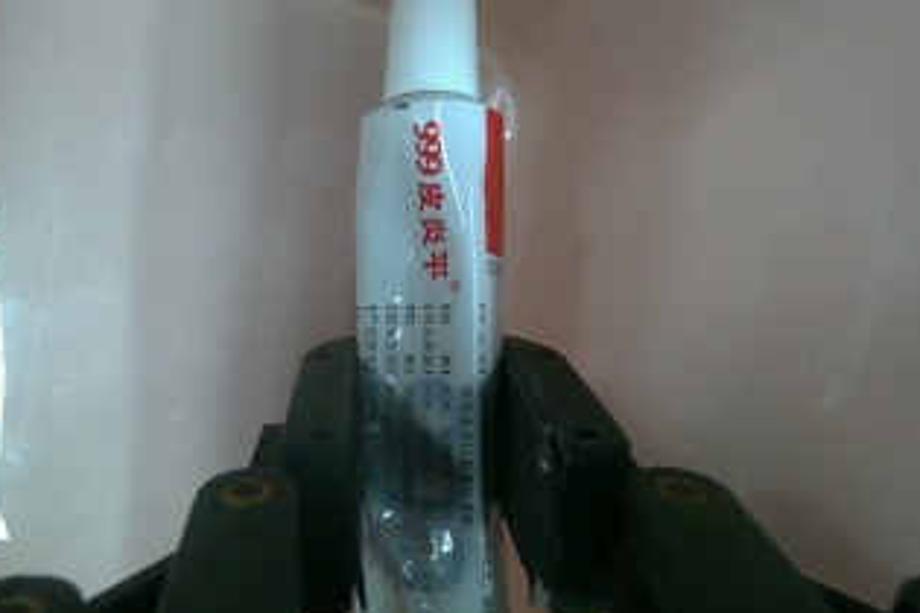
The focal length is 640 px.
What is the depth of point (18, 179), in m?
0.13
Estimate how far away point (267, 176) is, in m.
0.15
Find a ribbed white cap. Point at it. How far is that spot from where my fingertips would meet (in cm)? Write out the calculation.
Where the fingertips would meet: at (422, 392), depth ≈ 11.4 cm
Ribbed white cap: at (433, 59), depth ≈ 9.5 cm
Ahead = object depth − fingertip depth = 9.5 − 11.4 = -1.9 cm
Right of the fingertips ≈ 0.0 cm
Down from the fingertips ≈ -5.1 cm
Distance = √(ahead² + right² + down²) = √((-1.9)² + 0.0² + (-5.1)²) = 5.4 cm
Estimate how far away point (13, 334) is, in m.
0.14
